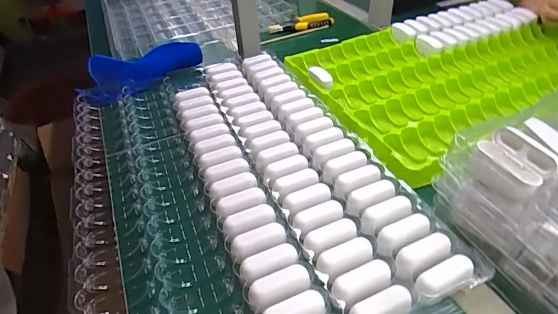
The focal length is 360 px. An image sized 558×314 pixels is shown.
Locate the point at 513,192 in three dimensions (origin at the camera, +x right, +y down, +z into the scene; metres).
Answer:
(0.221, 0.033, 0.336)

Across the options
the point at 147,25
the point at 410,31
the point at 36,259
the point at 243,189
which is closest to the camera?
the point at 243,189

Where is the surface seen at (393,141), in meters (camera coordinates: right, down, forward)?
(0.169, -0.023, 0.525)

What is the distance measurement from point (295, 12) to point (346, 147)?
1.727 feet

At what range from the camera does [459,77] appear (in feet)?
2.034

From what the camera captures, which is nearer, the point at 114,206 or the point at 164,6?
the point at 114,206

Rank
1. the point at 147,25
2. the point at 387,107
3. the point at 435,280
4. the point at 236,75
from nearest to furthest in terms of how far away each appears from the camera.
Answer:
the point at 435,280 → the point at 387,107 → the point at 236,75 → the point at 147,25

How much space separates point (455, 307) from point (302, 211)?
17.9 cm

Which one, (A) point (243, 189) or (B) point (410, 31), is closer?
(A) point (243, 189)

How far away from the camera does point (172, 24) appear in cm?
94.8

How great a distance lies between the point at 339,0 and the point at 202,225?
0.929m

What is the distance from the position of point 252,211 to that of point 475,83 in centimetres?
48.3

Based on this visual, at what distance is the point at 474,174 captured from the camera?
14.64 inches

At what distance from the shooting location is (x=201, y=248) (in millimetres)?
418

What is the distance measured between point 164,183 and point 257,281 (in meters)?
0.221

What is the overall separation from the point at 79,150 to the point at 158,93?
0.209 meters

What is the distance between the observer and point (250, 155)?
50.6 centimetres

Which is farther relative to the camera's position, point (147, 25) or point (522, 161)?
point (147, 25)

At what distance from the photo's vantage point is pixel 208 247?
41.7 cm

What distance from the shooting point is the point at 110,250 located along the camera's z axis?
417mm

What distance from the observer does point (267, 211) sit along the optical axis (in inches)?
16.62

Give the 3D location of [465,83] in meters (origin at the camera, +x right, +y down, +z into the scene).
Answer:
(0.329, -0.130, 0.629)

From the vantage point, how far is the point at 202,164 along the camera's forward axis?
1.618 feet
